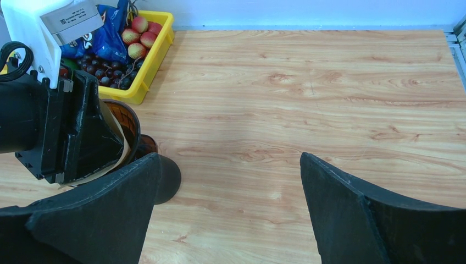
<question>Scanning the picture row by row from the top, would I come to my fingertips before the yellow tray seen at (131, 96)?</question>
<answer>No</answer>
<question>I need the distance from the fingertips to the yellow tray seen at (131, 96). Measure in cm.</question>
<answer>Approx. 39.3 cm</answer>
